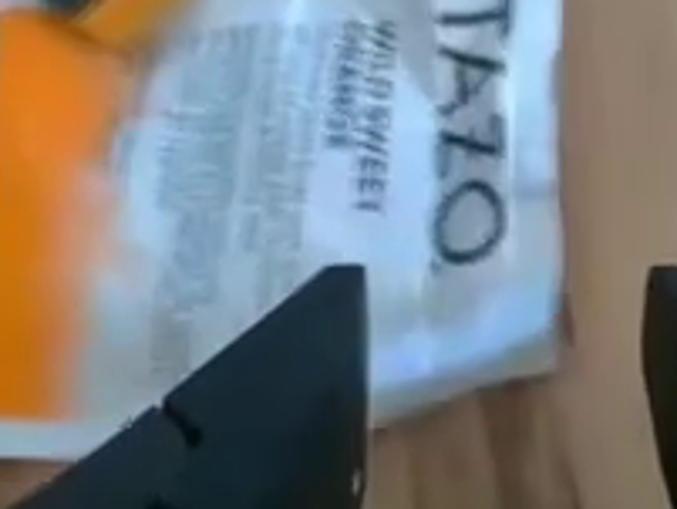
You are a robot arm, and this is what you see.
Relative to the camera, the spot at (557, 129) sits at a depth of 130 millimetres.
Looking through the camera, the spot at (139, 473) is about 68 millimetres away.
The spot at (446, 375) is at a depth of 125 millimetres.
The depth of the spot at (58, 126) is 149 millimetres.
The distance from the camera to the spot at (301, 214) is 134 millimetres.
The spot at (574, 389) lies at roughly 122 millimetres from the camera.
Measured in 3D, the distance from the spot at (557, 129) to the spot at (139, 473) is 78 millimetres.
